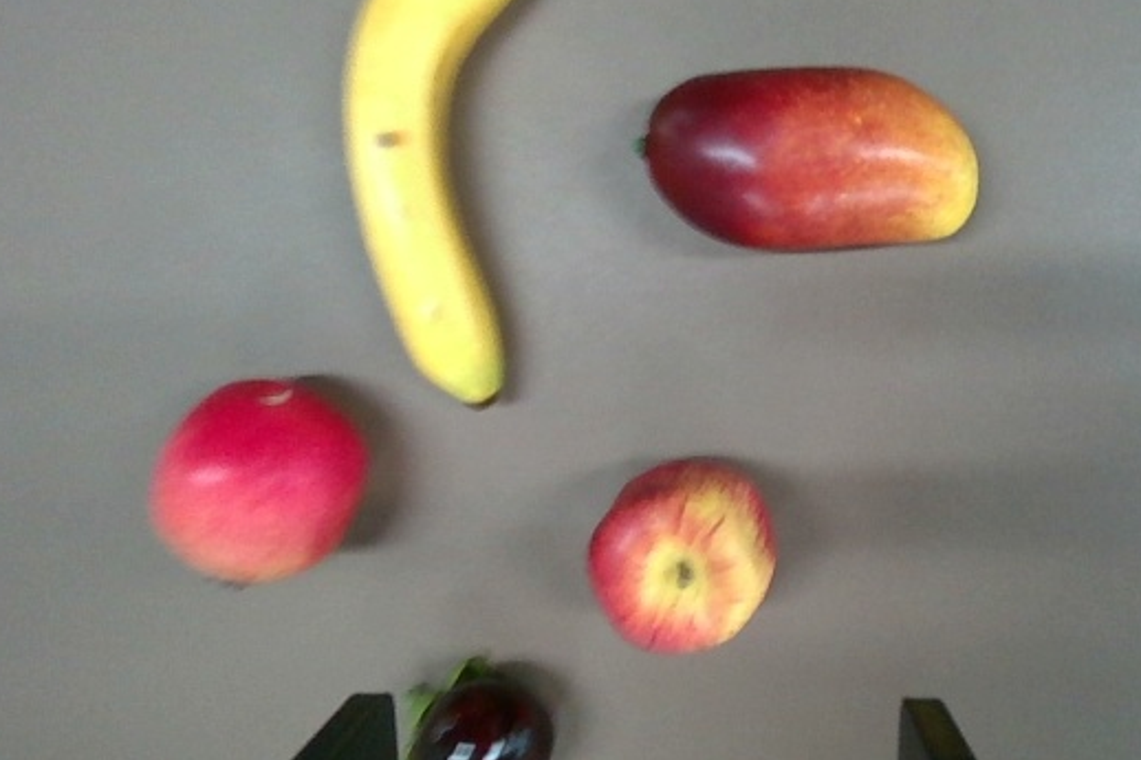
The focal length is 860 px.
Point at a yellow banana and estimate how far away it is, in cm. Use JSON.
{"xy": [419, 148], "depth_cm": 31.8}
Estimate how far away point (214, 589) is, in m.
0.393
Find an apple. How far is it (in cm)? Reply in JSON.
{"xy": [681, 554], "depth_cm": 31.4}
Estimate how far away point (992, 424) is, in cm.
35.6
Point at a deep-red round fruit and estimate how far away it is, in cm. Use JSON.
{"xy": [258, 476], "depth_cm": 31.5}
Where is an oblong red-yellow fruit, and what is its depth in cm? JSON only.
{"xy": [813, 157], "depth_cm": 28.9}
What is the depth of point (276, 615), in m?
0.394
